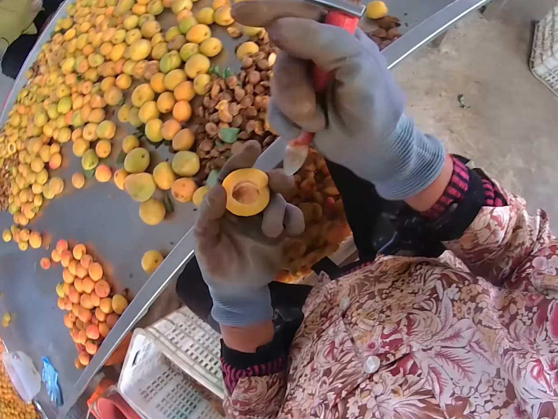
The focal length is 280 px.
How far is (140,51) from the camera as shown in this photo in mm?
435

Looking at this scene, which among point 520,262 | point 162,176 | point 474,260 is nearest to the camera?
point 520,262

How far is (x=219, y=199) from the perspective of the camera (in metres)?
0.235

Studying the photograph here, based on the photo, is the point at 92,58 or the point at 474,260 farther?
the point at 92,58

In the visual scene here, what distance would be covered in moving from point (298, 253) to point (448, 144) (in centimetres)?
55.3

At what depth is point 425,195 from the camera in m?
0.177

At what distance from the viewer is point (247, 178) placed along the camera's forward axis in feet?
0.802

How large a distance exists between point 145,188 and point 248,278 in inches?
10.61

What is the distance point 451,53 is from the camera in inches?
26.44

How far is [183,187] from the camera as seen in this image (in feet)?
1.326

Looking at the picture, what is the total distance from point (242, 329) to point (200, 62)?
405 mm

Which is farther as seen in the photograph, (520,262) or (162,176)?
(162,176)

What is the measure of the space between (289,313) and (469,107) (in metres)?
0.794

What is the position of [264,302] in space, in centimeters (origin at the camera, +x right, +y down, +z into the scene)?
(-1.5, 9.1, 26.7)

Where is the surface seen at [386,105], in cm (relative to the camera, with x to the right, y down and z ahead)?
(5.6, -5.7, 13.5)

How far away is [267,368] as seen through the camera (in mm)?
257

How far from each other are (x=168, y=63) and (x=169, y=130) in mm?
128

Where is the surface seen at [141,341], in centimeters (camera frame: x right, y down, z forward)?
(-41.6, 37.2, 68.8)

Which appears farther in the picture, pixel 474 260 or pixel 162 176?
pixel 162 176

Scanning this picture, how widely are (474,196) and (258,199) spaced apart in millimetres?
175

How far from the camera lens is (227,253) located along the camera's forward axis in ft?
0.806

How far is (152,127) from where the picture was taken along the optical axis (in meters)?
0.432

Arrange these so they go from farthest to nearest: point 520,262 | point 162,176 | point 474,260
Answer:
1. point 162,176
2. point 474,260
3. point 520,262
